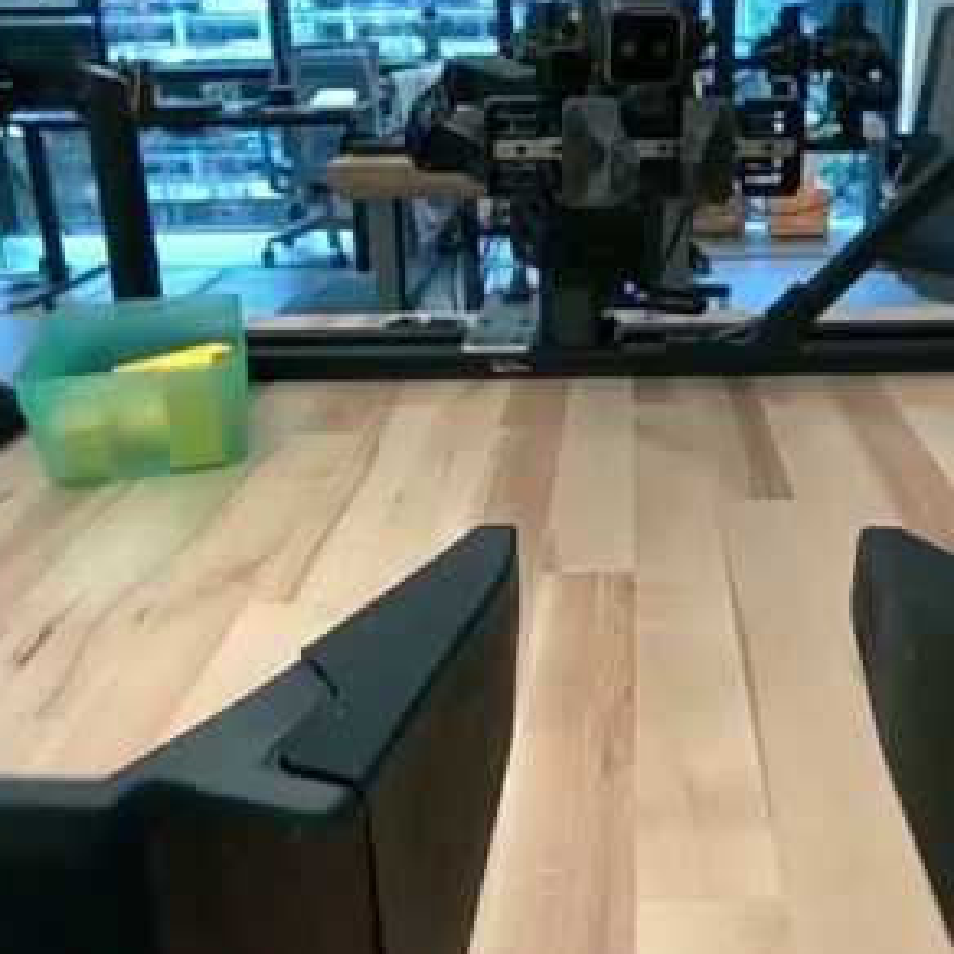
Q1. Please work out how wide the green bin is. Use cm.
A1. About 11.4 cm.

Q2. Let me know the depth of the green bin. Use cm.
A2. About 55.2 cm.

